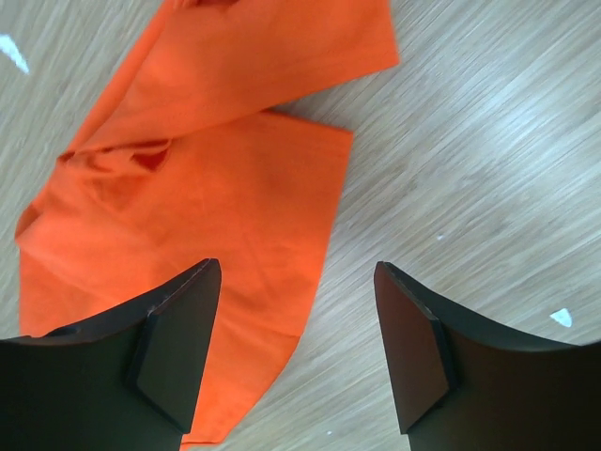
Say which is nearer to the lens: the point at [115, 337] or the point at [266, 223].
It's the point at [115, 337].
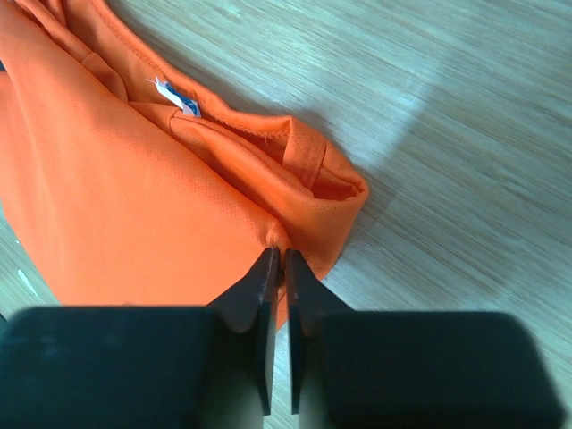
Say which is nearer to the lens: the point at [351, 31] or the point at [264, 248].
It's the point at [351, 31].
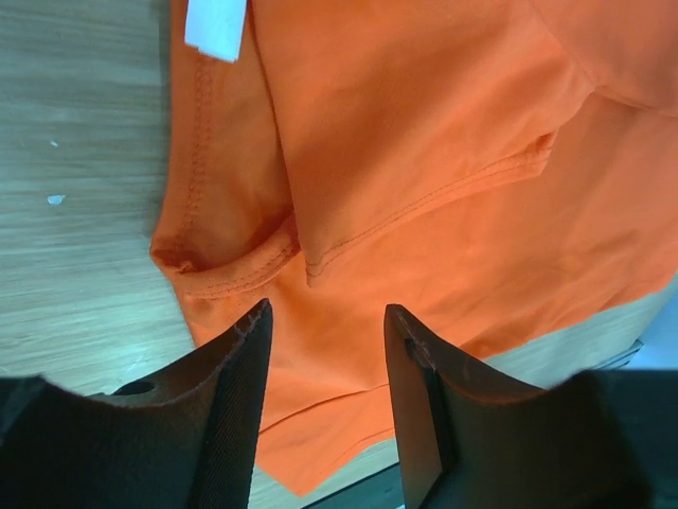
Say which is nearer to the lens: the point at [84, 106] or the point at [446, 396].
It's the point at [446, 396].
